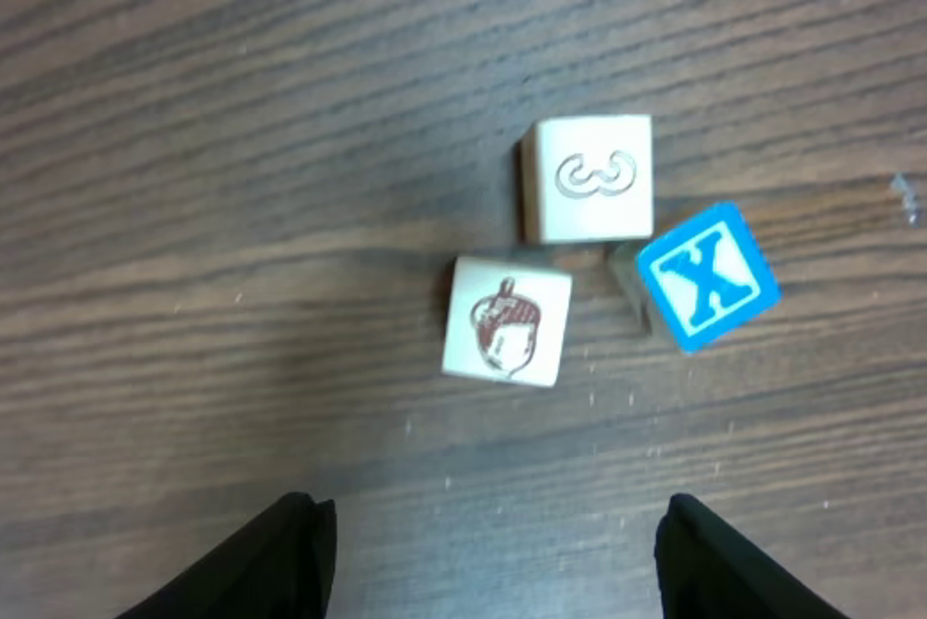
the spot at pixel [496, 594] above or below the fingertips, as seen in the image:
below
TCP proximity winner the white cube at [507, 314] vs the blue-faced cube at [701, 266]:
the white cube
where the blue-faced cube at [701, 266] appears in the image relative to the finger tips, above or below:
above
